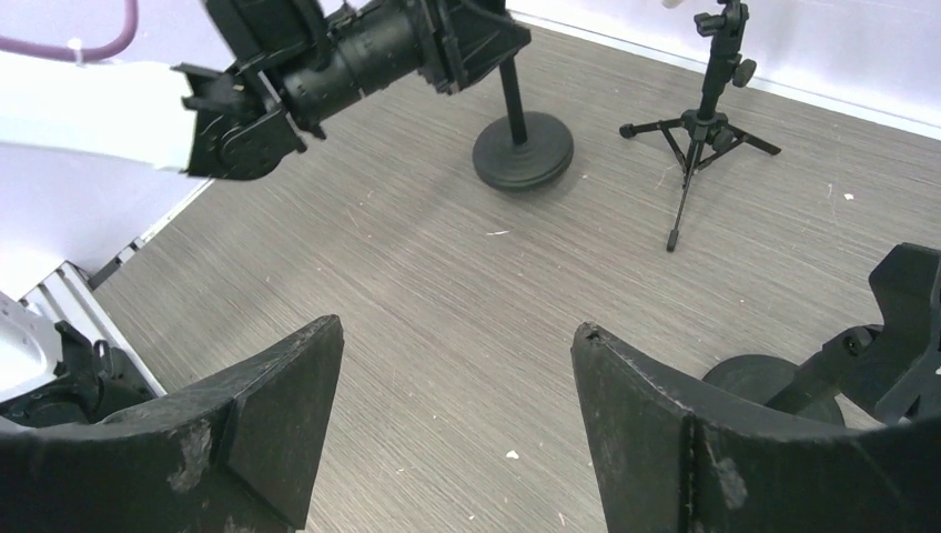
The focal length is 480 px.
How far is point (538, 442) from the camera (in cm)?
43.0
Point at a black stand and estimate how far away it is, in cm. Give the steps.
Position in the image: (524, 147)
Edge pixels: (474, 164), (540, 112)
Size in pixels = √((540 − 474)² + (164 − 112)²) = 84 px
True size ≈ 9.8 cm
Distance from the camera = focal length × true size / size in pixels = 480 × 9.8 / 84 = 56.0 cm
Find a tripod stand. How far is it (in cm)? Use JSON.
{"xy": [704, 122], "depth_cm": 44.8}
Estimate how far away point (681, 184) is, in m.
0.521
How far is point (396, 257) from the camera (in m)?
0.566
